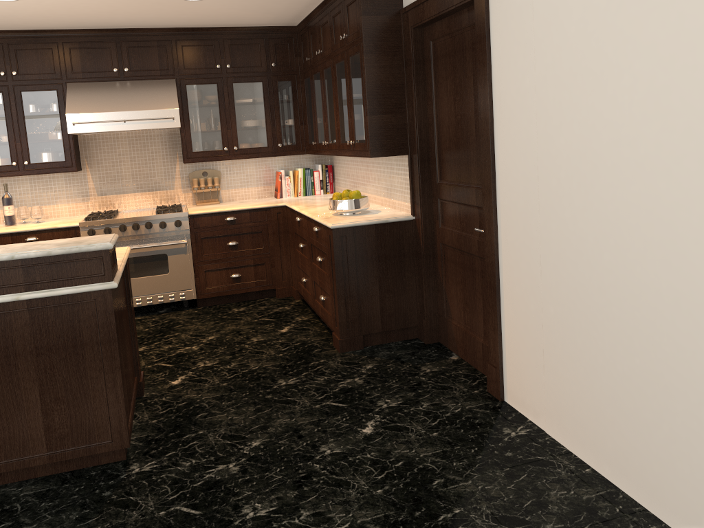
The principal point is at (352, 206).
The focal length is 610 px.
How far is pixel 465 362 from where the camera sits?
3919 mm

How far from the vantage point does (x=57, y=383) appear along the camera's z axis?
2.79 metres

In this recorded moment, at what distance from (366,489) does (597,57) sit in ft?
6.61

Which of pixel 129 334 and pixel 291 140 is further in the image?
pixel 291 140

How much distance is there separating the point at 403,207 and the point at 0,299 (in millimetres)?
2697

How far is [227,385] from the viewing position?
150 inches

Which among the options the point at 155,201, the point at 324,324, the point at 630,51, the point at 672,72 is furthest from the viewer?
the point at 155,201

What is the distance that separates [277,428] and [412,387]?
86 cm

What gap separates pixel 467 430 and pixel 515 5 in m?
2.09

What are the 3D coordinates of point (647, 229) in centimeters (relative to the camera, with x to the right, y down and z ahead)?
(107, 8, 220)

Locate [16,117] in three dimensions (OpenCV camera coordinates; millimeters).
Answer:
(-2929, -775, 5305)

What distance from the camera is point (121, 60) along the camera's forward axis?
18.1 feet

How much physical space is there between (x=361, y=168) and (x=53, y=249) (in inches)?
122

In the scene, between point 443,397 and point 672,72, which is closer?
point 672,72

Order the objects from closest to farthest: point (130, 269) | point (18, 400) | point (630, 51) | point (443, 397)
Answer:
point (630, 51) < point (18, 400) < point (443, 397) < point (130, 269)

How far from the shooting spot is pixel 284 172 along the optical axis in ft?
20.2

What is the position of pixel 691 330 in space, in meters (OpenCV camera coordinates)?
(1.15, 0.42, 2.05)

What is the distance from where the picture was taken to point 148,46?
5561mm

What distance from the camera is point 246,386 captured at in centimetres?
377

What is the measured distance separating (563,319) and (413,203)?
5.64 ft

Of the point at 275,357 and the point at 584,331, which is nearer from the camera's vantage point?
the point at 584,331

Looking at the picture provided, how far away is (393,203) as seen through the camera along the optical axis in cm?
471

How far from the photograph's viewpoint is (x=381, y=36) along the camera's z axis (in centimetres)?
414
